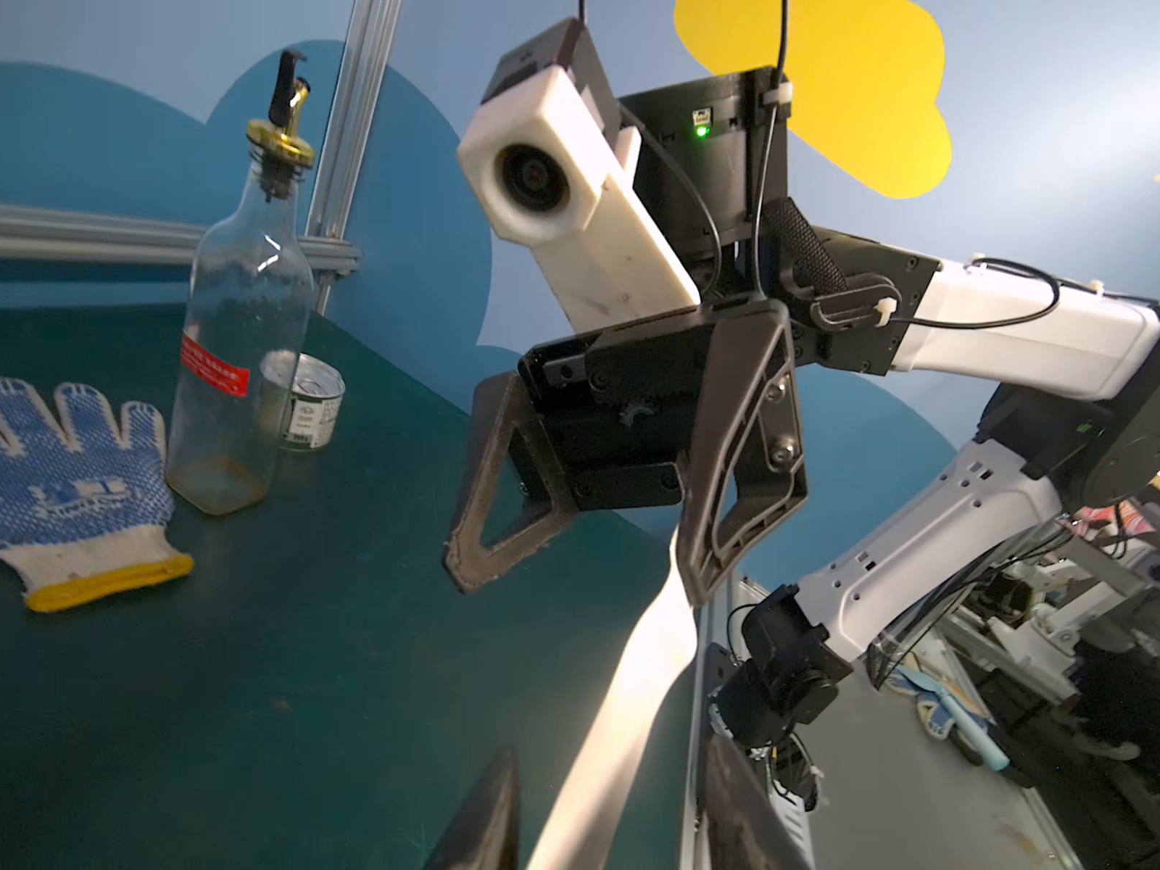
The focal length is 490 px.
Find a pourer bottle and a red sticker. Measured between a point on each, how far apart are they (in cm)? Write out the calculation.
Pourer bottle: pixel (243, 285), depth ~ 30.1 cm
Red sticker: pixel (212, 370), depth ~ 31.9 cm
Offset in the image plane ~ 5.6 cm
Depth offset = 31.9 - 30.1 = 1.8 cm
Straight-line distance = sqrt(offset in the image plane**2 + depth offset**2) = sqrt(5.6**2 + 1.8**2) = 5.9 cm
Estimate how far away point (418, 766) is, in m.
0.313
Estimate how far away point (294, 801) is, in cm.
26.7
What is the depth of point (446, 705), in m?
0.353
